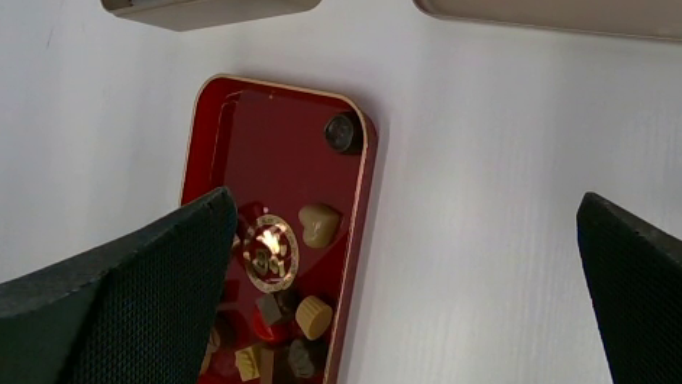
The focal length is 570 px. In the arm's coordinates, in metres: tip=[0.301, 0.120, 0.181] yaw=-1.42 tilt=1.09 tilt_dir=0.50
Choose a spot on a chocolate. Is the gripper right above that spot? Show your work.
Chocolate: at (307, 354)
Where the gripper would land: (586, 202)
Offset right in the image ≈ -0.172 m
Offset up in the image ≈ -0.098 m
Image right, in the arm's axes = (cos(yaw), sin(yaw)) = (cos(-1.42), sin(-1.42)) = (0.150, -0.989)
Image up, in the arm's axes = (-sin(yaw), cos(yaw)) = (0.989, 0.150)
Move = offset right · image right + offset up · image up = -0.172 · (0.150, -0.989) + (-0.098) · (0.989, 0.150) = (-0.123, 0.155) m
New position = tip + move = (0.301, 0.120) + (-0.123, 0.155) = (0.178, 0.275) m
Length of the move = √((-0.123)² + 0.155²) = 0.198 m
Lined up (within 0.02 m)? 0.198 ≥ 0.02, so no
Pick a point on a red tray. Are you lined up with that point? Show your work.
Red tray: at (259, 144)
Where the gripper would land: (586, 202)
Offset right in the image ≈ -0.234 m
Offset up in the image ≈ 0.039 m
Image right, in the arm's axes = (cos(yaw), sin(yaw)) = (cos(-1.42), sin(-1.42)) = (0.150, -0.989)
Image up, in the arm's axes = (-sin(yaw), cos(yaw)) = (0.989, 0.150)
Move = offset right · image right + offset up · image up = -0.234 · (0.150, -0.989) + 0.039 · (0.989, 0.150) = (0.003, 0.237) m
New position = tip + move = (0.301, 0.120) + (0.003, 0.237) = (0.304, 0.357) m
Length of the move = √(0.003² + 0.237²) = 0.237 m
Lined up (within 0.02 m)? 0.237 ≥ 0.02, so no
